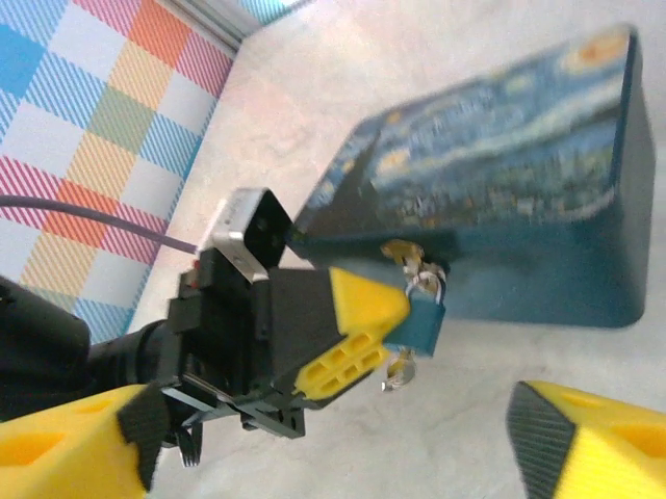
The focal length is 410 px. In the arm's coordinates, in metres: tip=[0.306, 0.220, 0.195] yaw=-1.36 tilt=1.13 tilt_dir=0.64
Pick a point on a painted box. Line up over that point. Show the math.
Painted box: at (516, 172)
Going straight down, the gripper lands at: (564, 444)
Offset right in the picture ≈ 0.034 m (as if seen from straight overhead; perspective puts the point's pixel left of the landing spot)
Offset up in the picture ≈ 0.098 m
Picture right, in the arm's axes = (cos(yaw), sin(yaw)) = (cos(-1.36), sin(-1.36)) = (0.209, -0.978)
Picture up, in the arm's axes = (-sin(yaw), cos(yaw)) = (0.978, 0.209)
Move = offset right × picture right + offset up × picture up = 0.034 × (0.209, -0.978) + 0.098 × (0.978, 0.209) = (0.103, -0.013) m
Target = tip + move = (0.306, 0.220) + (0.103, -0.013) = (0.409, 0.207) m
Distance to move = √(0.103² + (-0.013)²) = 0.104 m
Lined up to begin with (within 0.02 m)? 0.104 ≥ 0.02, so no
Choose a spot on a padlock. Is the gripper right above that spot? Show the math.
Padlock: at (417, 335)
Going straight down, the gripper lands at: (564, 444)
Offset right in the picture ≈ -0.023 m
Offset up in the picture ≈ 0.041 m
Picture right, in the arm's axes = (cos(yaw), sin(yaw)) = (cos(-1.36), sin(-1.36)) = (0.209, -0.978)
Picture up, in the arm's axes = (-sin(yaw), cos(yaw)) = (0.978, 0.209)
Move = offset right × picture right + offset up × picture up = -0.023 × (0.209, -0.978) + 0.041 × (0.978, 0.209) = (0.035, 0.031) m
Target = tip + move = (0.306, 0.220) + (0.035, 0.031) = (0.341, 0.251) m
Distance to move = √(0.035² + 0.031²) = 0.047 m
Lined up (within 0.02 m)? 0.047 ≥ 0.02, so no
